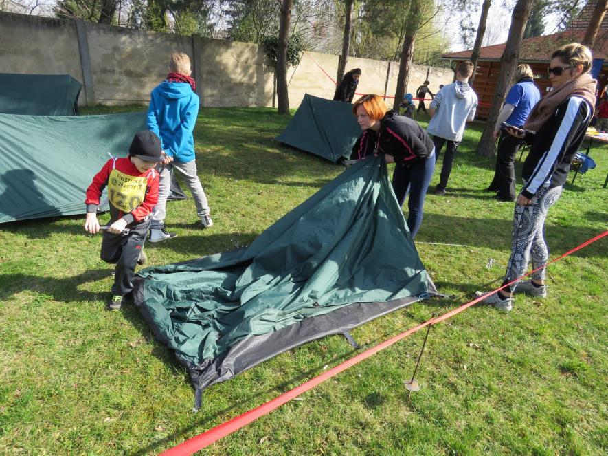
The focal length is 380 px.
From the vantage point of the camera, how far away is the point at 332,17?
2011 centimetres

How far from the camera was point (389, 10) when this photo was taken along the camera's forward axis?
9.61 metres

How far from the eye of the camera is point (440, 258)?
14.1 feet

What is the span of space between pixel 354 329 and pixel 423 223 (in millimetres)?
2696

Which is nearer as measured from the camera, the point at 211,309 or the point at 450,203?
the point at 211,309

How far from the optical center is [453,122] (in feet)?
19.2

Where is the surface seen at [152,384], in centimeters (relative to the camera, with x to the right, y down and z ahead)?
(-94, 96, 236)

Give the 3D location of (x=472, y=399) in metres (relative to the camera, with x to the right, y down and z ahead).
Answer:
(1.08, 1.11, 2.46)

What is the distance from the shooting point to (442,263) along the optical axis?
418 centimetres

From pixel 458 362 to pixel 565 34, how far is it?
1333 cm

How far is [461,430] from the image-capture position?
7.34ft

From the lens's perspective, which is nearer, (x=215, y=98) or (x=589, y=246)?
(x=589, y=246)

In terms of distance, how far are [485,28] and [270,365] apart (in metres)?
15.1

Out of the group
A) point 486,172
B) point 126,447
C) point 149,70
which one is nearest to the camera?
point 126,447

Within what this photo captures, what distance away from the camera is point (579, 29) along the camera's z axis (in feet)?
40.4

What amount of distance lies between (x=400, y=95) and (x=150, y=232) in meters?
8.76

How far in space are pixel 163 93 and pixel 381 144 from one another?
2142 millimetres

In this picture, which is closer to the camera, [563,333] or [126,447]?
[126,447]

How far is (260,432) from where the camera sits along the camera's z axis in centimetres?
212

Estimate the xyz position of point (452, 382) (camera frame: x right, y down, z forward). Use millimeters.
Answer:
(1004, 1041, 2580)

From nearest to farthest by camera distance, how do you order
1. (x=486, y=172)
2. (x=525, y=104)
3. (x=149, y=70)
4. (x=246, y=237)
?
1. (x=246, y=237)
2. (x=525, y=104)
3. (x=486, y=172)
4. (x=149, y=70)

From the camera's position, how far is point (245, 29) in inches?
674

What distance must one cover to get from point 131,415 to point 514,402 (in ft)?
7.72
